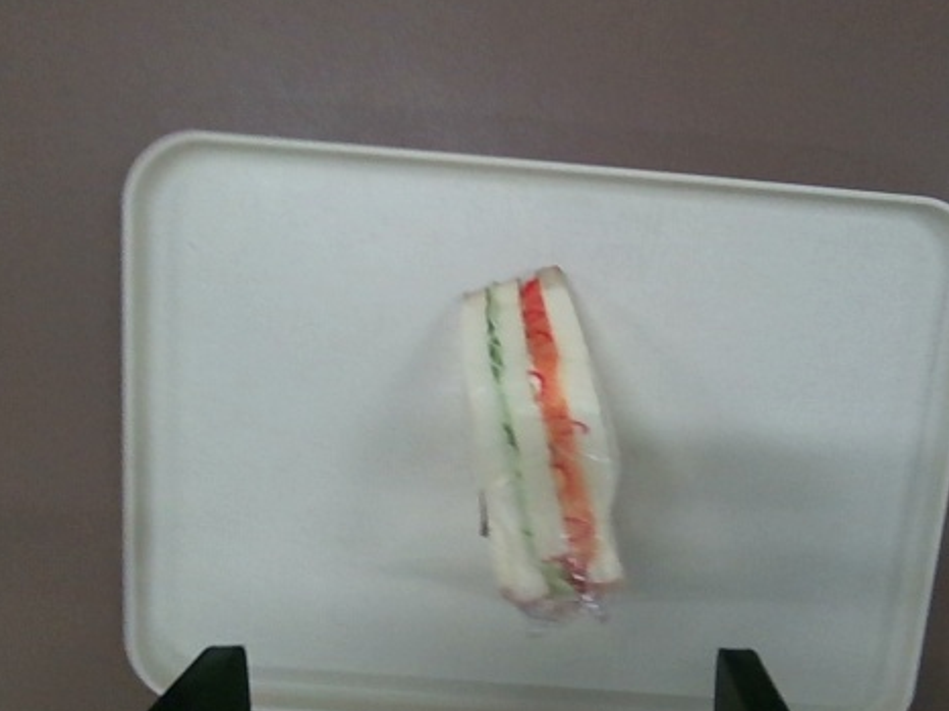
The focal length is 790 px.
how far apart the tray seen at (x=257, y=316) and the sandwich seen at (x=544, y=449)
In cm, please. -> 15.2 cm
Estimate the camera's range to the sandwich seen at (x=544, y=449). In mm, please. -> 302 mm
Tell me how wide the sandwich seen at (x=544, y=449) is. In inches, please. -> 2.2 in
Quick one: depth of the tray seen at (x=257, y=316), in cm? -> 35.7 cm
